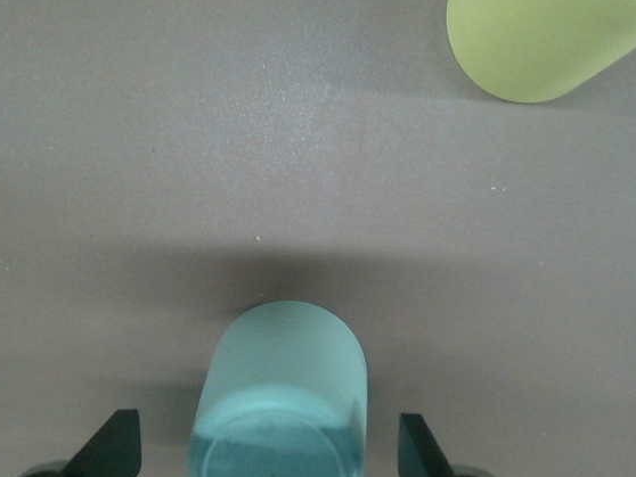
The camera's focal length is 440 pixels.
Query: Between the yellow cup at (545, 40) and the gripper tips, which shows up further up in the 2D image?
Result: the yellow cup at (545, 40)
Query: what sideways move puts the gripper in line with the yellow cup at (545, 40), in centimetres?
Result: right: 9.4
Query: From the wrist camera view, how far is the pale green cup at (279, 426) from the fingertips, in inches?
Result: 1.4
